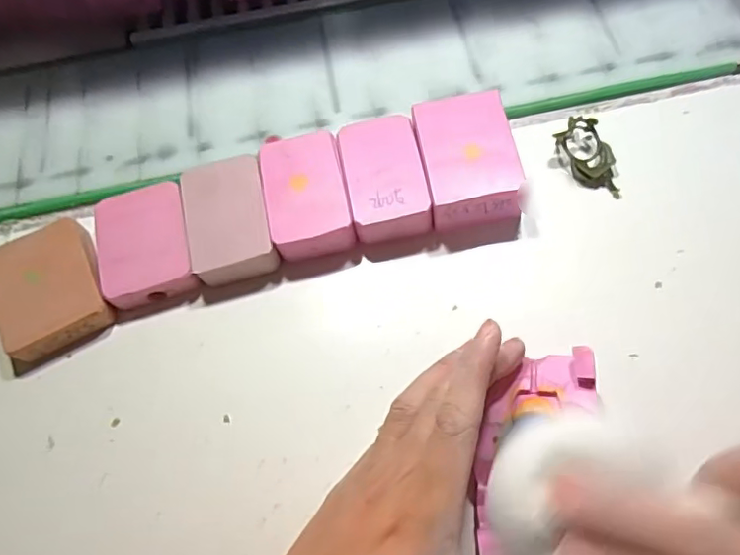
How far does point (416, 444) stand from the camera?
24.2 cm

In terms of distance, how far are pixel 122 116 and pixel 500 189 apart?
0.255 meters

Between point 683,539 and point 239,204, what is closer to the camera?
point 683,539

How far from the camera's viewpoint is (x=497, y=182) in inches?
12.27

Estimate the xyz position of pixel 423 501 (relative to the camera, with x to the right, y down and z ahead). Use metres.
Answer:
(0.021, 0.088, 0.221)

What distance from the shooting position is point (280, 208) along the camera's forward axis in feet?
1.063

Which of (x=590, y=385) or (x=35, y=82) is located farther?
(x=35, y=82)

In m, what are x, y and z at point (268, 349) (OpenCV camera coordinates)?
(-0.055, 0.039, 0.317)

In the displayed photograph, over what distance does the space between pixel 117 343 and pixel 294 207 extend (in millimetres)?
126

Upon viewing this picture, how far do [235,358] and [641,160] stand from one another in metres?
0.270

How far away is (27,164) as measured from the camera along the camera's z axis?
38.0 centimetres

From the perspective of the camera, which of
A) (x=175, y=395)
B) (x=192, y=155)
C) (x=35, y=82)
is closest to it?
(x=175, y=395)

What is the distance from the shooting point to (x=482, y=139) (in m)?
0.318

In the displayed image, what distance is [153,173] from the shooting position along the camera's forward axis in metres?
0.365

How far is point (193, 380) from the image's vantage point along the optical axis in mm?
316

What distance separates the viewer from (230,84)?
0.389 meters

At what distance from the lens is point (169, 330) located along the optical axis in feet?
1.084

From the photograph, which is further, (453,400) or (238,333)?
(238,333)

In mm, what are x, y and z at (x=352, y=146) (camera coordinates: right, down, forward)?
(-10, -77, 334)

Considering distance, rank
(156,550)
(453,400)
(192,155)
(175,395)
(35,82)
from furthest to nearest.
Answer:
(35,82) > (192,155) > (175,395) > (156,550) > (453,400)

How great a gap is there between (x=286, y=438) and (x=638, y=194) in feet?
0.814

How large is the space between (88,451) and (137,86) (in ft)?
0.783

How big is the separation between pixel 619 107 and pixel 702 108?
0.053 meters
